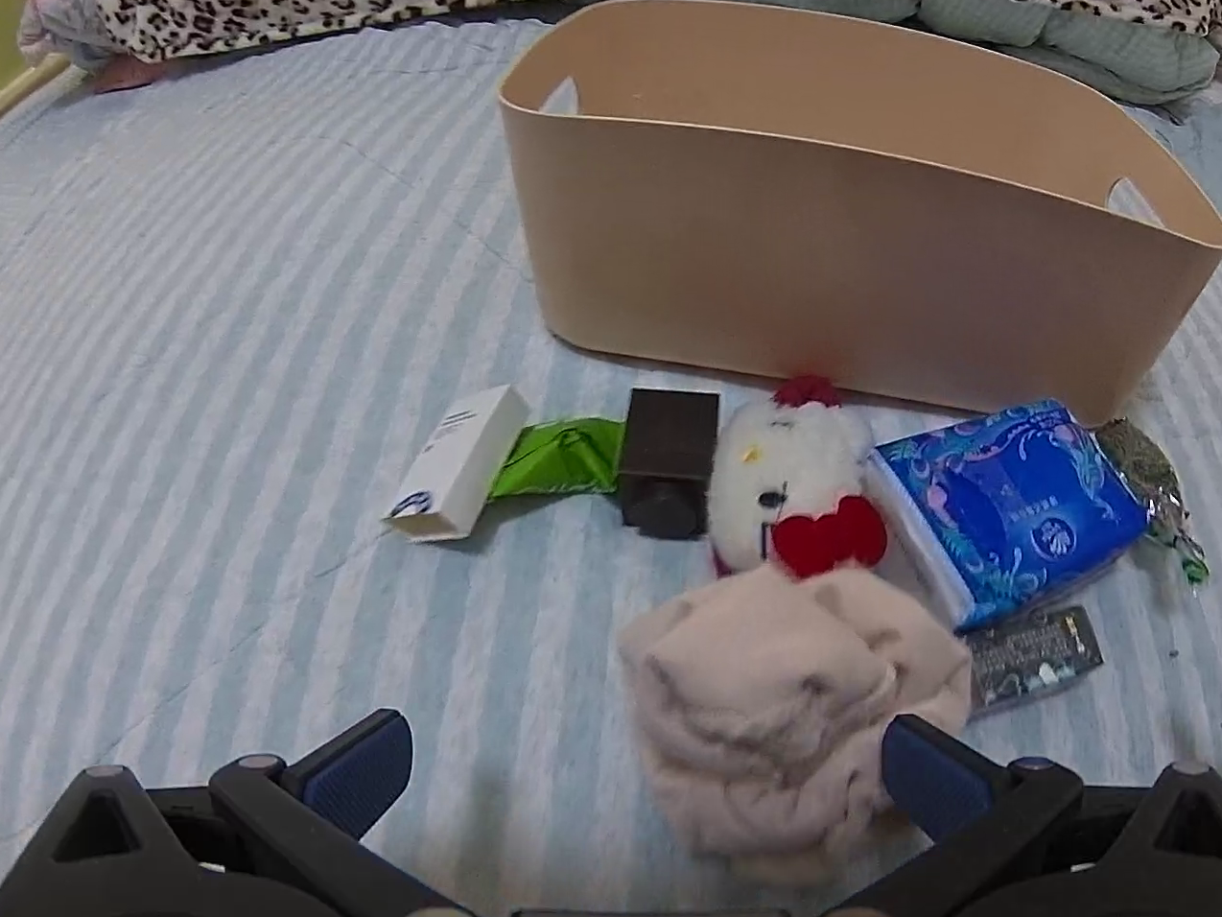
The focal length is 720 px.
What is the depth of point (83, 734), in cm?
19.8
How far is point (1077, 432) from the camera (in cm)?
23.3
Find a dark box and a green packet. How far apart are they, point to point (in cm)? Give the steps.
Dark box: at (669, 477), depth ~ 23.0 cm
Green packet: at (557, 461), depth ~ 24.8 cm
Gap in the image plane ~ 3.9 cm
Depth gap = 24.8 - 23.0 = 1.8 cm
Straight-line distance = sqrt(gap in the image plane**2 + depth gap**2) = sqrt(3.9**2 + 1.8**2) = 4.3 cm
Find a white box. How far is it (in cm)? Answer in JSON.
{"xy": [456, 472], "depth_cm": 23.2}
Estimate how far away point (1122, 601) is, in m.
0.236
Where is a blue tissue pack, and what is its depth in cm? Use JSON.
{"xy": [1009, 505], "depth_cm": 21.6}
